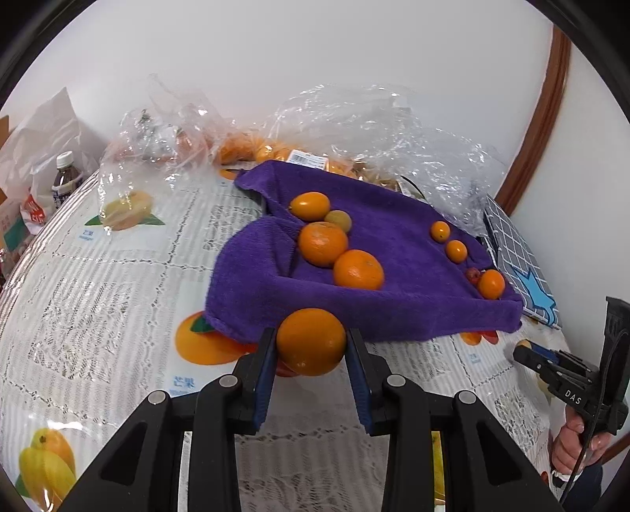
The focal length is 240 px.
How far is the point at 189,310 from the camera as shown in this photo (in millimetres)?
142

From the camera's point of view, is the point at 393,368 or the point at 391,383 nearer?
the point at 391,383

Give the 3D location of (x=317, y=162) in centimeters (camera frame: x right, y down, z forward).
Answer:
(0.9, -17.0, 34.3)

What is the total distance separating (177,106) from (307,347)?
319 millimetres

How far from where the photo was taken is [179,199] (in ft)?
0.739

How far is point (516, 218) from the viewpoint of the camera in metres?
0.550

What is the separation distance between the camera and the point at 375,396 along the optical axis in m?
0.073

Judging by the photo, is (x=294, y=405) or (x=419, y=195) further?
(x=419, y=195)

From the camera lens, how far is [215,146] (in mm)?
272

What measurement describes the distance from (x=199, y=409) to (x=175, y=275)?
0.404ft

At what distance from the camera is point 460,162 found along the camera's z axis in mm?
321

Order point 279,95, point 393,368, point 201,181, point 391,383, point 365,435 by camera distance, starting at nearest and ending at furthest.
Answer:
1. point 391,383
2. point 365,435
3. point 393,368
4. point 201,181
5. point 279,95

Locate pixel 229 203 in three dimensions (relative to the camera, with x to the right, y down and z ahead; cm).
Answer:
(-8.9, -7.5, 24.5)

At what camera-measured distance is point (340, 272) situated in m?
0.178

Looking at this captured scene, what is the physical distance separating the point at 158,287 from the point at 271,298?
0.085 meters

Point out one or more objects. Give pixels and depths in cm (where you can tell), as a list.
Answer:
- greenish fruit (339, 221)
- purple towel (394, 307): 16.0 cm
- bottle (63, 177)

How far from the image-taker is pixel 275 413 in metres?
0.115

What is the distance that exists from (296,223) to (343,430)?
0.160 metres
